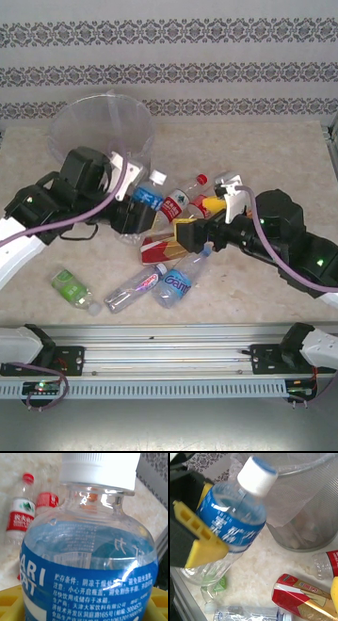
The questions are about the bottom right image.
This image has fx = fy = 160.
Q: How far sideways must you move the gripper to be aligned with the red-and-gold container seen at (301, 596) in mm? Number only. Positive means left.
A: -100
Q: How should I move, left or right, to get my gripper in line with the blue-labelled bottle seen at (229, 524)?
A: left
Q: What is the up/down distance the TCP must travel in the tool frame to align with the blue-labelled bottle seen at (229, 524) in mm? Number only. Count up as positive.
A: 11
Q: Please report the distance between the fingertips and the bin seen at (313, 505). In mm, please. Number only.
A: 278
